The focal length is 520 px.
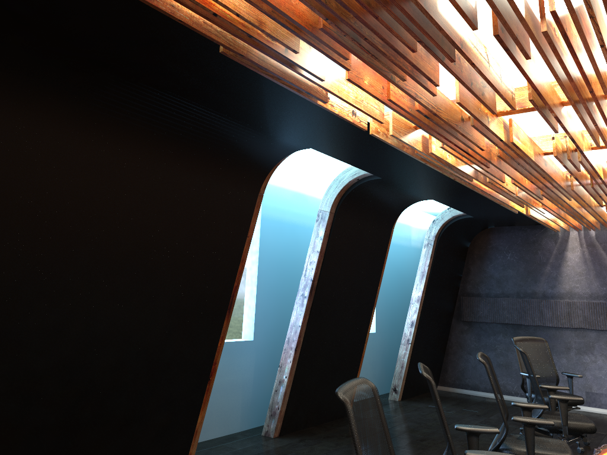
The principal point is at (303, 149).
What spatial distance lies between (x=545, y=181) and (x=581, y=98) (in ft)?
8.83

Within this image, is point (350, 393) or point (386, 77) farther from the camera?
point (386, 77)

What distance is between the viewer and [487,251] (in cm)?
1003

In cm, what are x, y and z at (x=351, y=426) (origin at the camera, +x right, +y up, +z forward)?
(22, -126, 235)

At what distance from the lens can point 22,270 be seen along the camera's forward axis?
3.62 meters

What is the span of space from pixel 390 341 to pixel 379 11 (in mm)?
8524

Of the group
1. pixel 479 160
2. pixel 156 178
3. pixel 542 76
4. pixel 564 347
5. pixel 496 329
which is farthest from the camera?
pixel 496 329

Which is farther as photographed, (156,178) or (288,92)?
(156,178)

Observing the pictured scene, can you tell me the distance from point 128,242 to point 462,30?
3.04m

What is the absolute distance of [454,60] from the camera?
9.25 ft

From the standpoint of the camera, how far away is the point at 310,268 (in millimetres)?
6403

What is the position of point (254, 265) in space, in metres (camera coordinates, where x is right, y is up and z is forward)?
(-0.67, -1.57, 7.05)

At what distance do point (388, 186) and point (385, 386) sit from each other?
4653 millimetres

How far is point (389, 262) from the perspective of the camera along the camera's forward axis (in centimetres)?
1007

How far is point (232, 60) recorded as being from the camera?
3.27m

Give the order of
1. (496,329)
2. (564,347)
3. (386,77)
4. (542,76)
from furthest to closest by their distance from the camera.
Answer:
1. (496,329)
2. (564,347)
3. (542,76)
4. (386,77)

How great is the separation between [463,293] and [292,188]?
14.9 feet

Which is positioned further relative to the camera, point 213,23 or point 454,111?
point 454,111

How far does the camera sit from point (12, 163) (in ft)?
11.4

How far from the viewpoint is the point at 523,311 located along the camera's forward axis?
9384mm

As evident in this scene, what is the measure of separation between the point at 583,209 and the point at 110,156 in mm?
6799

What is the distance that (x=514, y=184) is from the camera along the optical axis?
5756mm

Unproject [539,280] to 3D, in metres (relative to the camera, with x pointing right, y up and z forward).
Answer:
(4.26, -2.36, 9.37)
